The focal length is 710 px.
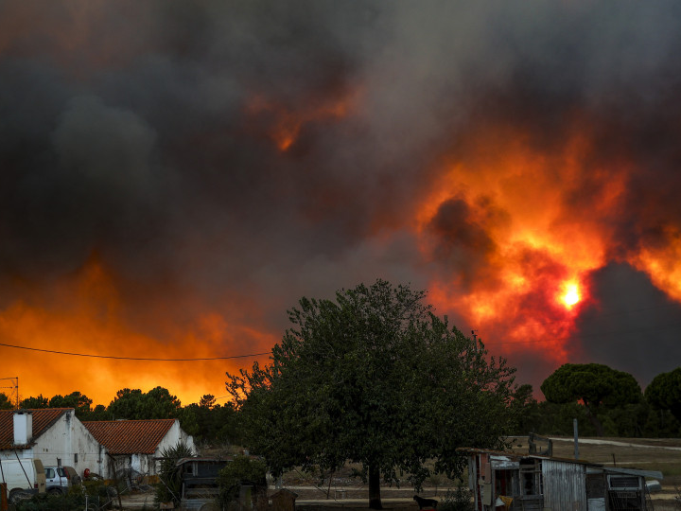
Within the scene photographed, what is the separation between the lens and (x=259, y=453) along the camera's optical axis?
34233 mm

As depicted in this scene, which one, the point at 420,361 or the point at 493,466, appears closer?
the point at 493,466

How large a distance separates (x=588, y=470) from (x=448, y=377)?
926 cm

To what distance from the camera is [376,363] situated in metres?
34.4

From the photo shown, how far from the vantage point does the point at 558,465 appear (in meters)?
27.3

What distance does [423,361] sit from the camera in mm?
34506

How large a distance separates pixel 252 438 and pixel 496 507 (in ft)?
40.0

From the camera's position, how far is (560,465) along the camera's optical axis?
2729 centimetres

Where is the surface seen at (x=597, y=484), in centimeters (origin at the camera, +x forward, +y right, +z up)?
(2643, 945, -844)

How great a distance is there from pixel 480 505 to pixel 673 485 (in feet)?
72.5

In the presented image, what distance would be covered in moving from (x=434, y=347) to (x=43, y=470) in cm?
2921

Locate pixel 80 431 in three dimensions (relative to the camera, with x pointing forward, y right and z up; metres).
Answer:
(59.67, -22.26, -15.09)

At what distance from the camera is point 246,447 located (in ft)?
119

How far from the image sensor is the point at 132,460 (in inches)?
2602

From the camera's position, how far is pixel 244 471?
1306 inches

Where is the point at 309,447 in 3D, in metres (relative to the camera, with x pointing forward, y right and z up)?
(32.87, -1.44, -8.95)

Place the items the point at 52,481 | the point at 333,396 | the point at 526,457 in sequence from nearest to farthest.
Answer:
the point at 526,457 → the point at 333,396 → the point at 52,481

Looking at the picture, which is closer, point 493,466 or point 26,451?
point 493,466

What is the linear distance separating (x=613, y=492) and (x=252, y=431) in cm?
1666

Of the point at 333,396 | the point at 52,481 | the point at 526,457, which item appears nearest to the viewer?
the point at 526,457

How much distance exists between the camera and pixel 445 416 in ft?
108

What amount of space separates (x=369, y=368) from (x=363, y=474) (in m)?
5.07

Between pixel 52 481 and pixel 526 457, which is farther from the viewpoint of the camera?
pixel 52 481
